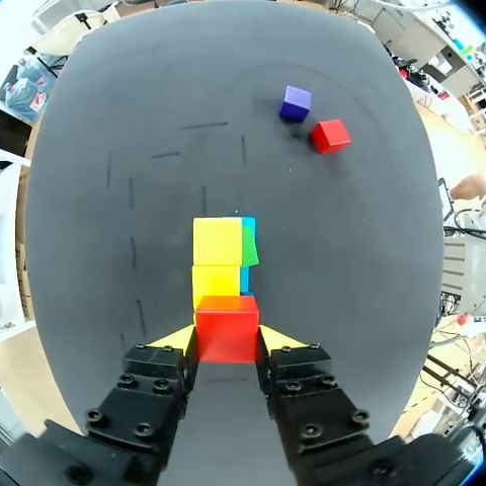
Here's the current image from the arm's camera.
### Suppose a radar at the camera lens pinged once. Would the echo off the purple cube at pixel (296, 105) arrive before the echo off the red cube at pixel (227, 319)?
no

### With a depth crop keeping only points farther than some threshold, which of the purple cube at pixel (296, 105) or the red cube at pixel (227, 319) could be kept while the other is removed?
the purple cube

### If x increases rightward in the image, is the image x of the yellow cube at pixel (218, 235) minus the image x of the purple cube at pixel (296, 105) negative or positive?
negative

### Turned a quarter turn clockwise, would the purple cube at pixel (296, 105) sit above the yellow cube at pixel (218, 235) in the picture?
no

